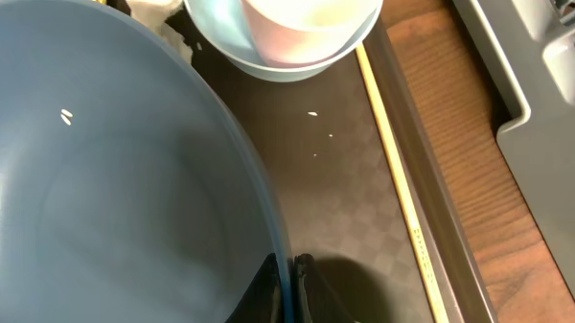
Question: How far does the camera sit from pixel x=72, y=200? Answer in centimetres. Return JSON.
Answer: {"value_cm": 13.9}

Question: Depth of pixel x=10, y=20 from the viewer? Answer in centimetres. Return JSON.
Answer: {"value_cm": 10.8}

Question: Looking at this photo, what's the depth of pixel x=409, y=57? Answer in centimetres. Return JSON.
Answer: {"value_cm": 22.7}

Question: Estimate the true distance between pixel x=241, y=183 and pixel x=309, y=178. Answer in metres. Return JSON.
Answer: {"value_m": 0.106}

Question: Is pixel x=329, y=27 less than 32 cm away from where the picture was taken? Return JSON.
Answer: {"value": true}

